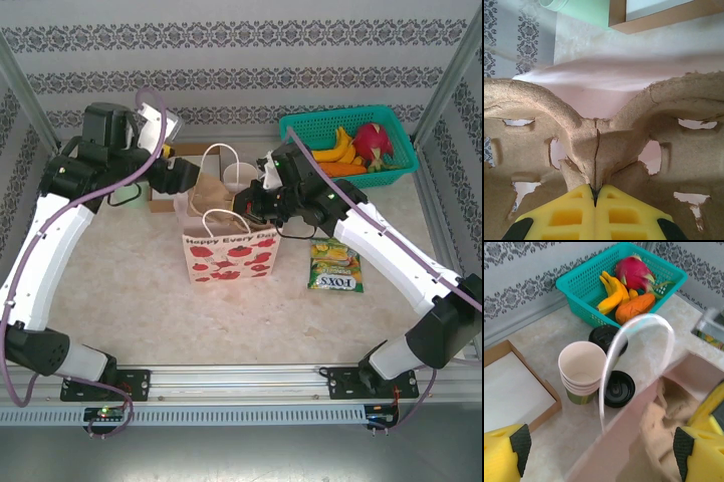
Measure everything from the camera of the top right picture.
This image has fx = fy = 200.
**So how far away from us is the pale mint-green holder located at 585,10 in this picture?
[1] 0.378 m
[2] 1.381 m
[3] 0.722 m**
1

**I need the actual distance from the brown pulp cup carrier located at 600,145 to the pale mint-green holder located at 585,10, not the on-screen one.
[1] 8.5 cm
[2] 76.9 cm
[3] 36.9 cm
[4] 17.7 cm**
3

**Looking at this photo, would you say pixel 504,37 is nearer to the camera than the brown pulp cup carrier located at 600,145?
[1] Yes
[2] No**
2

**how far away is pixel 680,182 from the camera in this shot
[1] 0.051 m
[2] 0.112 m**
2

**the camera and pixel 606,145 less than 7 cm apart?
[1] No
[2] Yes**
1

